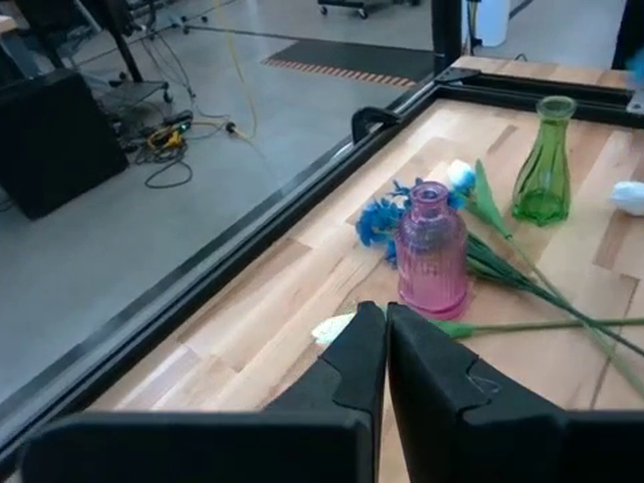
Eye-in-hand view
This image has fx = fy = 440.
- For the next grasp on the purple vase near (x=431, y=248), shift left or shift right?
- Right
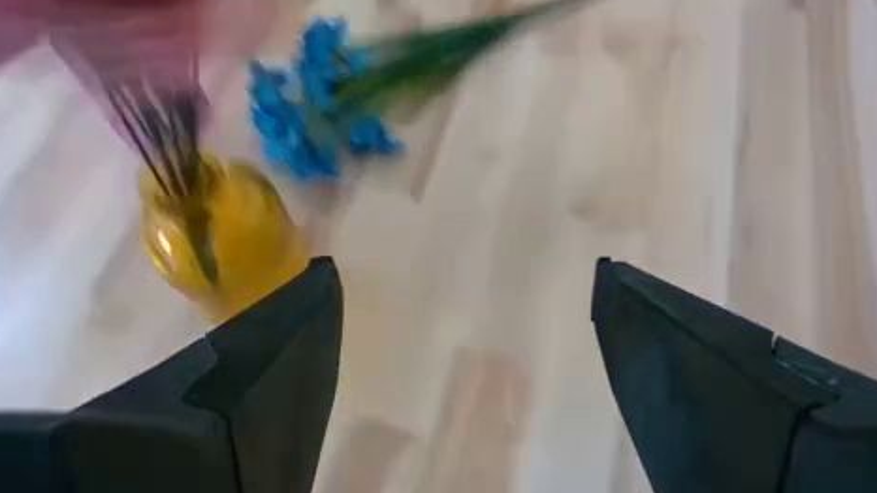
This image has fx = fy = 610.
- For the next grasp on the yellow vase near (x=213, y=228), shift left or shift right?
- Left
